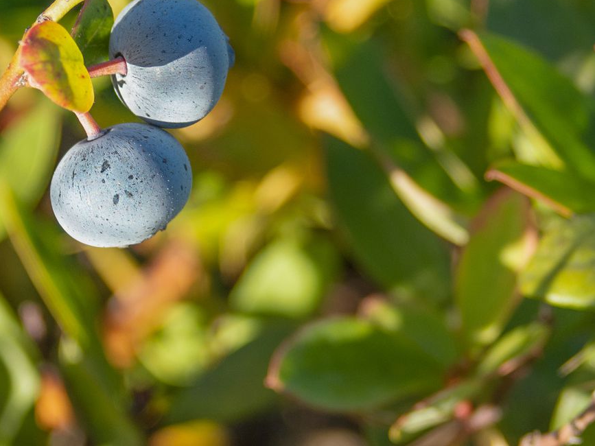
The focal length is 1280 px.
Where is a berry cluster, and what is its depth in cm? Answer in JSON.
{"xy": [135, 151], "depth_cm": 8.4}
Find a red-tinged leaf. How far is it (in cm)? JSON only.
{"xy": [56, 66], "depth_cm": 7.9}
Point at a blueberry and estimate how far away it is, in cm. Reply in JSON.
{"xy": [121, 184], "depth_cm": 8.3}
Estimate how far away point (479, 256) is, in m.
0.115
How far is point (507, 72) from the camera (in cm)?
11.3
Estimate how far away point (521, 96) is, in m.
0.113
